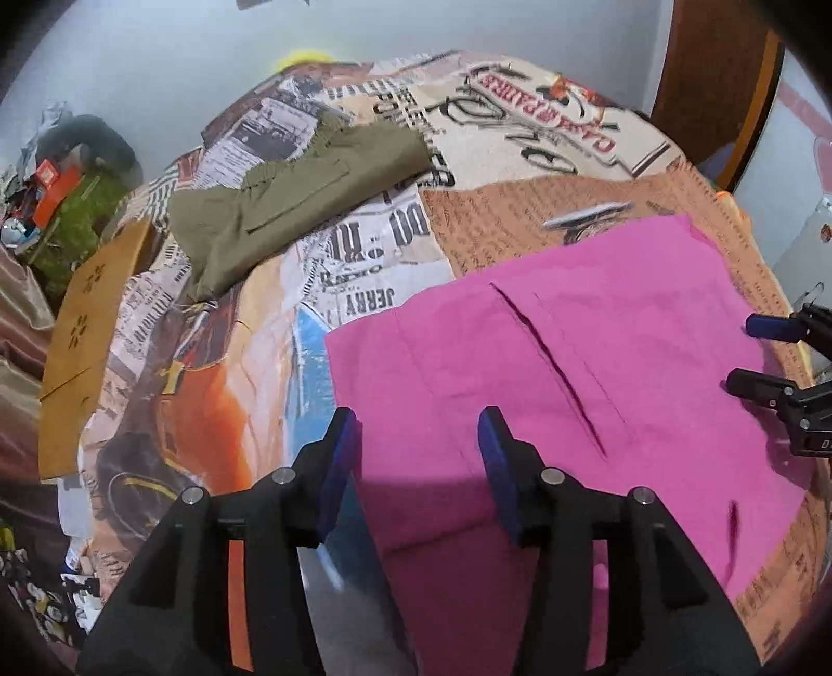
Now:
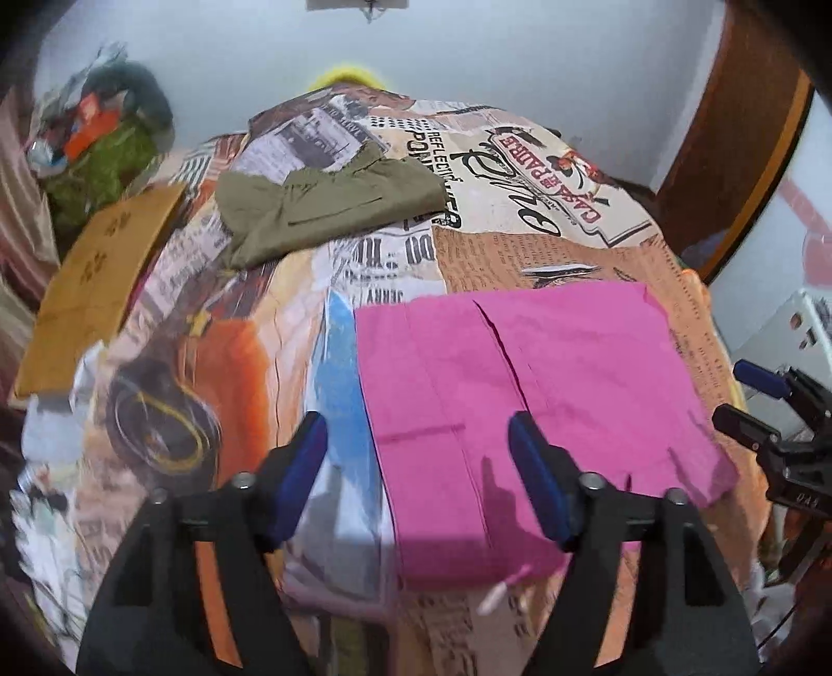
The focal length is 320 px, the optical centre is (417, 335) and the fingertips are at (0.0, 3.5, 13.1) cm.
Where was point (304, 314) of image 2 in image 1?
[272, 348]
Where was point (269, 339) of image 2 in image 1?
[240, 387]
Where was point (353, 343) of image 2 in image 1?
[336, 381]
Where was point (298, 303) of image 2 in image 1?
[267, 332]
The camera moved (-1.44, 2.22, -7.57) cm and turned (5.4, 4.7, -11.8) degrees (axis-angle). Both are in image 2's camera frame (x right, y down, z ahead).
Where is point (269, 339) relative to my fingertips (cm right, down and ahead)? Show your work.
Match in image 1: (240, 387)
Lens distortion: too large to triangulate
Depth by eye ~ 25.0 cm
Right of the camera ~ -12.5 cm
Down from the camera ~ 0.4 cm
From the fingertips = (right, down, depth) - fingertips = (-12.5, 0.4, 25.0) - (0.0, 3.5, 13.1) = (-12.5, -3.1, 11.9) cm
Between the fingers? no
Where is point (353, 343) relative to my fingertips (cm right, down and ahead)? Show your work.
Match in image 1: (336, 381)
Lens distortion: small
With the camera's turn undone = (336, 381) rotated by (-5.4, -4.7, 11.8) degrees = (295, 393)
Parallax in x = 295 - 353 = -58 px
Pixels from centre = 295 - 417 = -122 px
Depth = (focal length * move right - pixels from centre * move ahead) / parallax = (320 * (-1.44) - (-122) * (-7.57)) / (-58) = (-460.8 - 923.54) / (-58) = -1384.34 / (-58) = 23.9 cm
Right of the camera = (x - centre x) * depth / focal length = (353 - 417) * 23.9 / 320 = -4.8 cm
Down from the camera = (y - centre y) * depth / focal length = (343 - 335) * 23.9 / 320 = 0.6 cm
From the fingertips = (right, down, depth) - fingertips = (-4.8, 0.6, 23.9) - (0.0, 3.5, 13.1) = (-4.8, -2.9, 10.8) cm
Between the fingers? no
